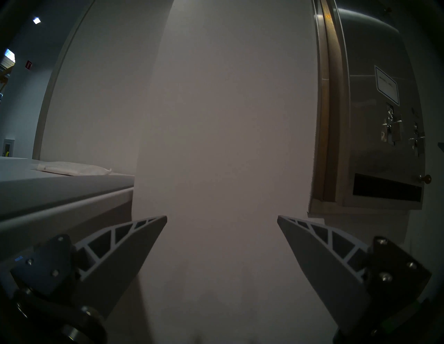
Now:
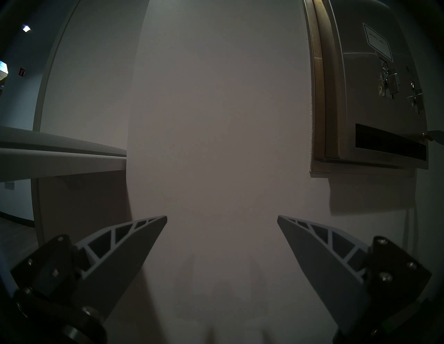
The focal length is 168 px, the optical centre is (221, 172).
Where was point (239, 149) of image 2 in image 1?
[242, 188]
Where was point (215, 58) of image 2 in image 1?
[226, 98]
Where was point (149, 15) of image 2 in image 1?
[163, 44]
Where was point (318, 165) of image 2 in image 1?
[316, 206]
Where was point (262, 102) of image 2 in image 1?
[267, 144]
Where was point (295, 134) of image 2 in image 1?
[296, 176]
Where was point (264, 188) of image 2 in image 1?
[263, 226]
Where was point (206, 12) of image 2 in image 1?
[221, 46]
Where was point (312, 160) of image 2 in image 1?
[310, 202]
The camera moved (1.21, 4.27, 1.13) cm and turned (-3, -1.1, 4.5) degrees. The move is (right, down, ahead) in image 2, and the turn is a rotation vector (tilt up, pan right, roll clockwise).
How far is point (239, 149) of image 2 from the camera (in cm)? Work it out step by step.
Same point in image 1: (242, 188)
Lens distortion: small
Without the rotation = (242, 188) rotated by (3, 1.1, -4.5) degrees = (246, 177)
Parallax in y = 177 - 149 = 28 px
Pixels from centre = 177 - 172 = 5 px
Depth = (focal length × move down - pixels from centre × move ahead) / parallax = (168 × 4.27 - 5 × 1.13) / 28 = (717.36 - 5.65) / 28 = 711.71 / 28 = 25.4 cm
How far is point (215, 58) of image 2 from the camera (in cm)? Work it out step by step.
Same point in image 1: (226, 98)
Lens distortion: too large to triangulate
Estimated depth ≈ 24.0 cm
